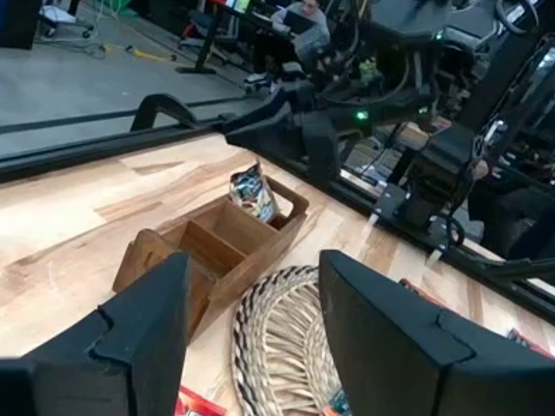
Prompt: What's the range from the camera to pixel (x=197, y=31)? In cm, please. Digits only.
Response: 421.8

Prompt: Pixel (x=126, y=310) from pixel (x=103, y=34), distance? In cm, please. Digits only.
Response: 488.6

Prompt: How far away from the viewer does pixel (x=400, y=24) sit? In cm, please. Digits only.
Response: 40.4

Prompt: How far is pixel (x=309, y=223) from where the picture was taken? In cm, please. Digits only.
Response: 65.3

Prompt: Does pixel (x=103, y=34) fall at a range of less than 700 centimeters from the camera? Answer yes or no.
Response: Yes

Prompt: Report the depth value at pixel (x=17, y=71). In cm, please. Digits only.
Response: 279.3

